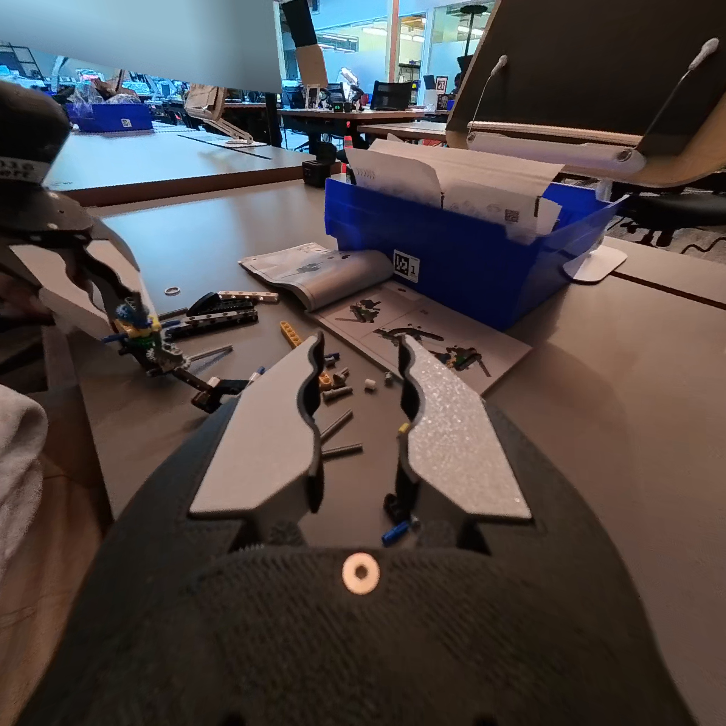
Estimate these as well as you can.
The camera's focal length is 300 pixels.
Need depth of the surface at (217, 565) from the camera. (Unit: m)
0.051

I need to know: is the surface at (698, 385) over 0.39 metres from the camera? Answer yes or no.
no

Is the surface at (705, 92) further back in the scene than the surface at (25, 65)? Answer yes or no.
no

